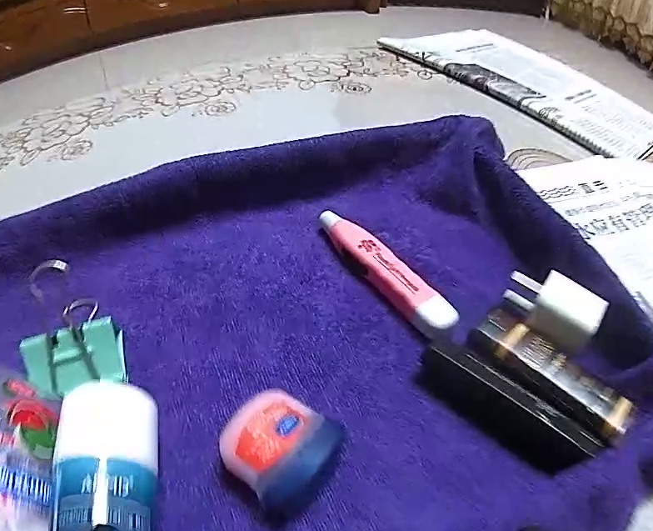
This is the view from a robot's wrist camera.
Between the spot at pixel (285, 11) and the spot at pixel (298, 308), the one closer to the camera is the spot at pixel (298, 308).
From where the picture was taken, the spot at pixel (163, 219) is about 249 millimetres away.
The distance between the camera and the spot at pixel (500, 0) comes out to 2297 millimetres.
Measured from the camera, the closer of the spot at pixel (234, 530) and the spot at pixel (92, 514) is the spot at pixel (92, 514).
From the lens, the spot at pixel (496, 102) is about 416 millimetres away.
